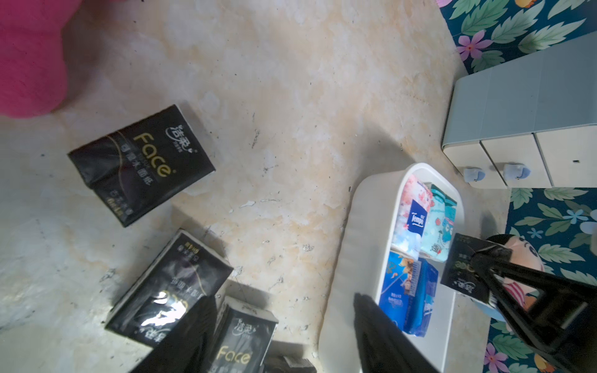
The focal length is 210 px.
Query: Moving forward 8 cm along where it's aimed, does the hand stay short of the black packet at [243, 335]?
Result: no
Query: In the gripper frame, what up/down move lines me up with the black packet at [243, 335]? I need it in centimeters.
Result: 7.6 cm down
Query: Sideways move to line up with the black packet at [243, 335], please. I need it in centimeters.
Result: 3.4 cm to the left
